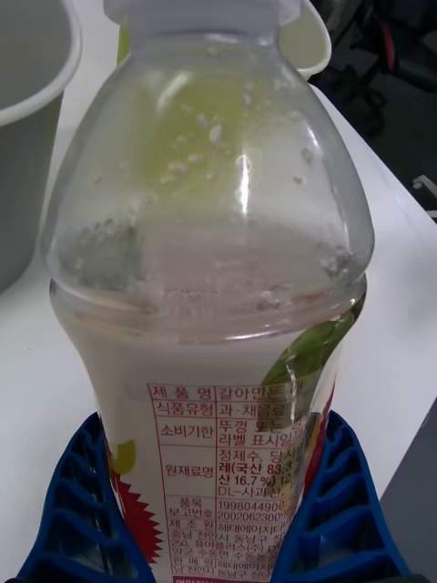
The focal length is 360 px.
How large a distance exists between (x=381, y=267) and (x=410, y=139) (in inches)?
101.56

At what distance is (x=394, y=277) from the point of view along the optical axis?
61.0cm

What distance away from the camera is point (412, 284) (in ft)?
2.041

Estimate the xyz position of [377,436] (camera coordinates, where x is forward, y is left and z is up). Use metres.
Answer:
(0.455, -0.205, -0.184)

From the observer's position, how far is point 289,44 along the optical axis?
0.396 metres

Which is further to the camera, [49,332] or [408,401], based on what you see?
[408,401]

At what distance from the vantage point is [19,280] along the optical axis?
1.182 ft

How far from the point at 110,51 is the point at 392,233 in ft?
1.908

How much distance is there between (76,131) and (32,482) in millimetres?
405

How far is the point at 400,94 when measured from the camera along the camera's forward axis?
2.942 meters

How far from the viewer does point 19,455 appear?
0.301 metres

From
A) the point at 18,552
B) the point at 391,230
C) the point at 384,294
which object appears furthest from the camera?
the point at 391,230

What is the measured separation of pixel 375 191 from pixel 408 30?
2237 millimetres

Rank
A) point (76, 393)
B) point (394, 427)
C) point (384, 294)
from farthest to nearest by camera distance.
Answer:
1. point (384, 294)
2. point (394, 427)
3. point (76, 393)

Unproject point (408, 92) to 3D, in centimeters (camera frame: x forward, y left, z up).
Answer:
(303.0, -163.4, 171.9)

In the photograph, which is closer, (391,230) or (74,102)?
(74,102)

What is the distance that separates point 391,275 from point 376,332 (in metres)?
0.131

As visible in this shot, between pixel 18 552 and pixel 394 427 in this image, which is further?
pixel 394 427

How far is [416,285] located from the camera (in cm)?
62.5

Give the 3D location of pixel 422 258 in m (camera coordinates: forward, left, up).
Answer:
(0.668, -0.387, 0.066)

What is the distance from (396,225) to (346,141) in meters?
0.206

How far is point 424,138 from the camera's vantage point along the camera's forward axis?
2.739 meters

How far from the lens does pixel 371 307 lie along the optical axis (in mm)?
555
